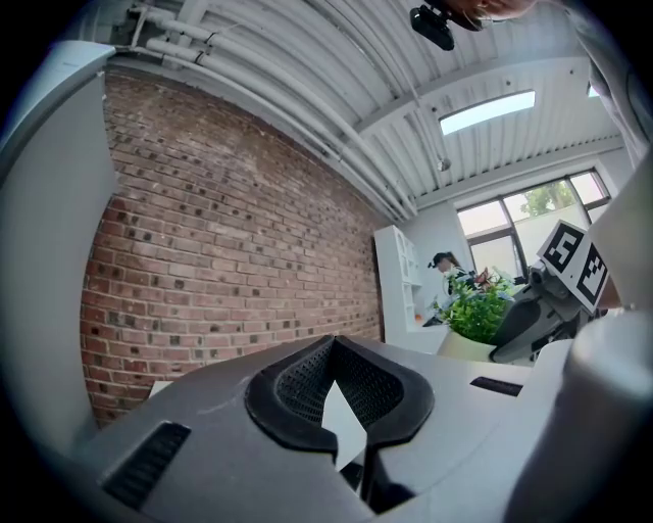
Tell me how far into the scene the spot at <262, 204> sits, measured from the camera. Round it. Use a full sentence.
The camera depth at the spot at <262, 204> is 3 ft.
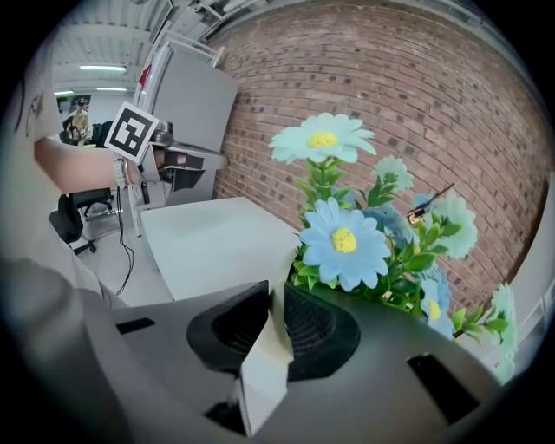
Tell me how far into the scene the spot at <264, 117> sits, measured from the camera. Round it. Use a full sentence.
The camera depth at the spot at <264, 117> is 2 ft.
